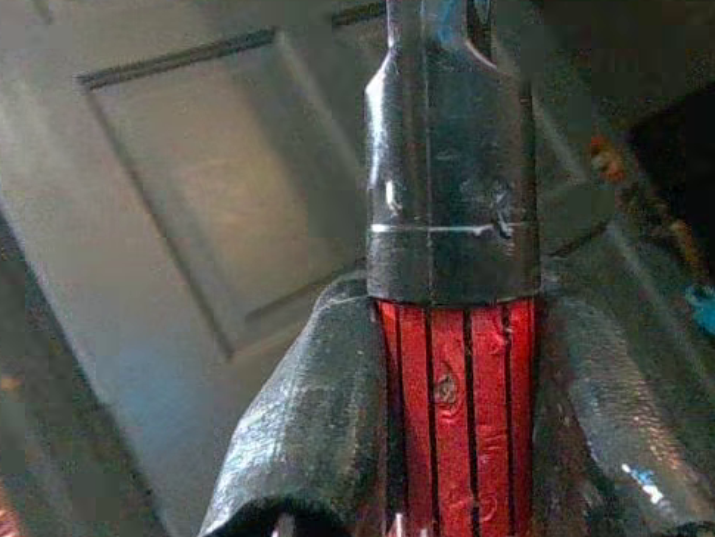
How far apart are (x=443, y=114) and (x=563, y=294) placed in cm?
2.7

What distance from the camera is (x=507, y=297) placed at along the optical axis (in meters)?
0.072

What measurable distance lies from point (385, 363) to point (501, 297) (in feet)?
0.054

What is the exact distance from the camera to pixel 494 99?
0.070 meters

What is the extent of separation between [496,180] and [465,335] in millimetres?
19

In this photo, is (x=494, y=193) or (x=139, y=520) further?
(x=139, y=520)

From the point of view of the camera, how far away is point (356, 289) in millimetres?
80

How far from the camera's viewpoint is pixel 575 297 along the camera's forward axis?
7.3 cm

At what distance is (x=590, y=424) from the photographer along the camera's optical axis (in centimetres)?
6.0

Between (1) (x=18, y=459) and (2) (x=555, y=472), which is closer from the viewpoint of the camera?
(2) (x=555, y=472)

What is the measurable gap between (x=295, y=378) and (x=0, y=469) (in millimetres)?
580

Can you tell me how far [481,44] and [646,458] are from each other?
5.0cm

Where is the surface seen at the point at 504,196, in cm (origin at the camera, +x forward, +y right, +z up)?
(7.1, 1.8, 0.9)

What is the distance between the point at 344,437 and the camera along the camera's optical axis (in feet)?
0.204

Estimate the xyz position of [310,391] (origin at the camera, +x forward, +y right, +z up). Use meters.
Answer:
(0.065, -0.005, -0.013)

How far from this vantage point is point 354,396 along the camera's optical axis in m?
0.065

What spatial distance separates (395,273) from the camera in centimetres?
7.5

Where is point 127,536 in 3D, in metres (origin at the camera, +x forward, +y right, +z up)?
(0.566, -0.207, -0.243)

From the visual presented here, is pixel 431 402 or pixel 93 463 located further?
pixel 93 463

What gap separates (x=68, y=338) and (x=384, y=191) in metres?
0.600

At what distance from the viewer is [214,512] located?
0.059m
